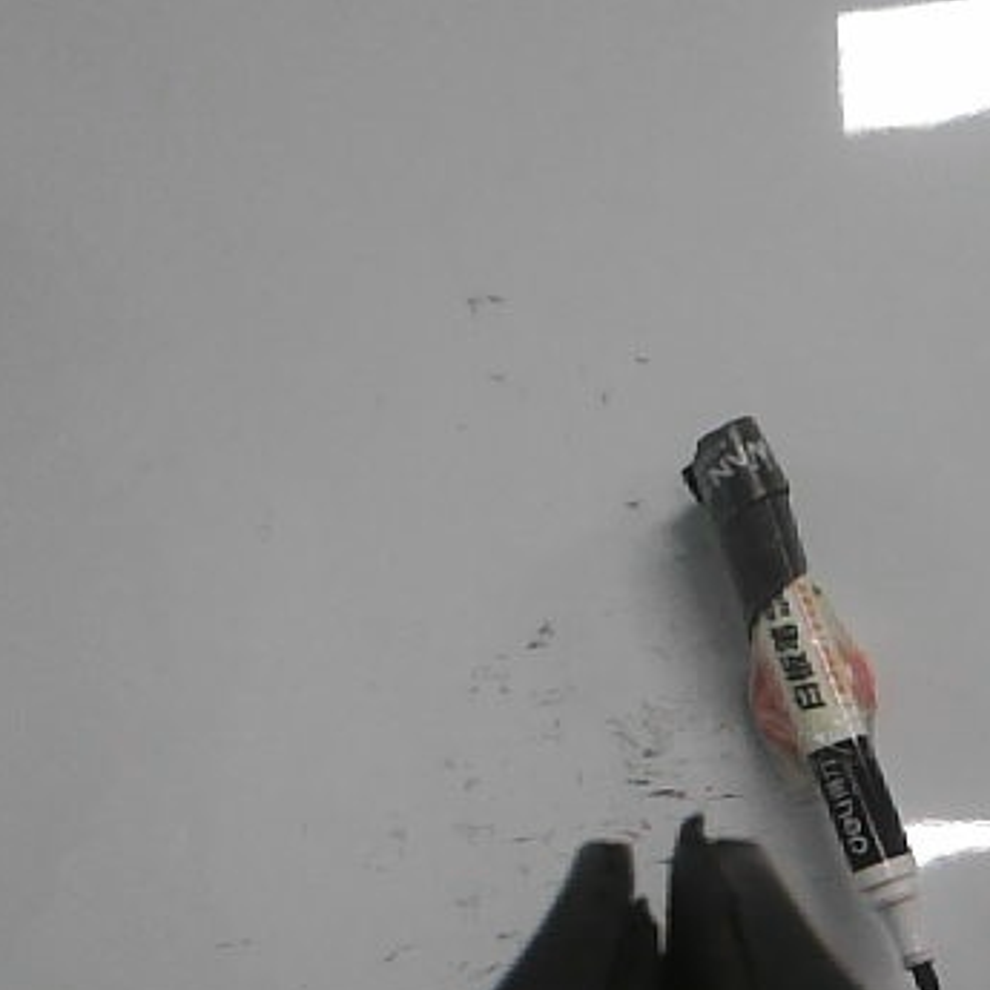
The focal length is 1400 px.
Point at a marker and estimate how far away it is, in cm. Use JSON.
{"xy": [810, 672], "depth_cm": 31.8}
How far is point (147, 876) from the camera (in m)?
0.34
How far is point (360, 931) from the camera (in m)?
0.34
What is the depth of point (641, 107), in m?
0.38
